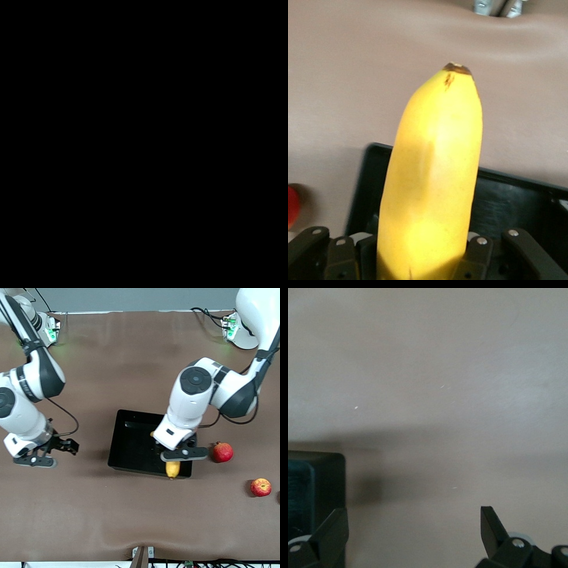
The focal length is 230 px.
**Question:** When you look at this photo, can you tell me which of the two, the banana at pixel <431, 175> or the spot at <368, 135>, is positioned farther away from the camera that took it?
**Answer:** spot at <368, 135>

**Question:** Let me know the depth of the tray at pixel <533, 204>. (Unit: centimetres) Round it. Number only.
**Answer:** 38

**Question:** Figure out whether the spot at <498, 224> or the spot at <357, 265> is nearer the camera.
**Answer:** spot at <357, 265>

